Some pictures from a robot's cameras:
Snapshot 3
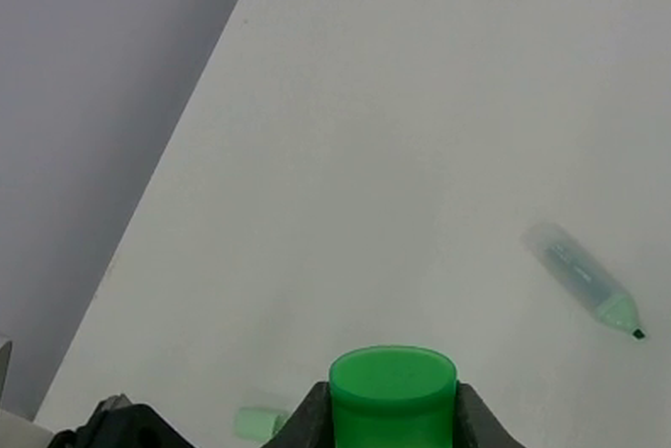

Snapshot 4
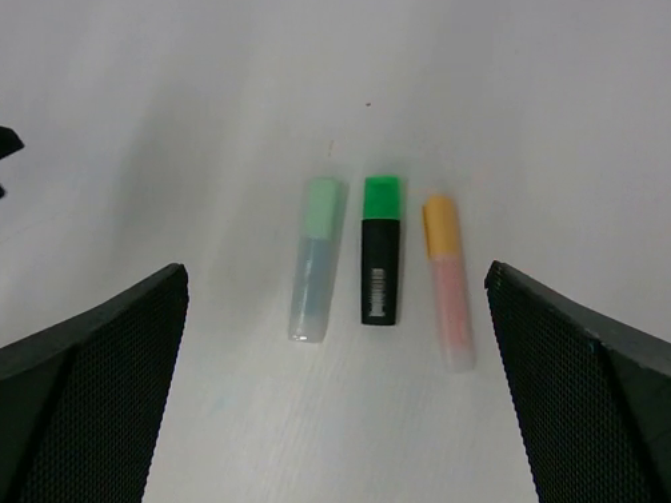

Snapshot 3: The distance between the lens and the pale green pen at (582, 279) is 16.7 in.
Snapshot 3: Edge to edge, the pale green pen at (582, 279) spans 1.1 in.
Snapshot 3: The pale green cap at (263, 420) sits 19.2 in from the camera.
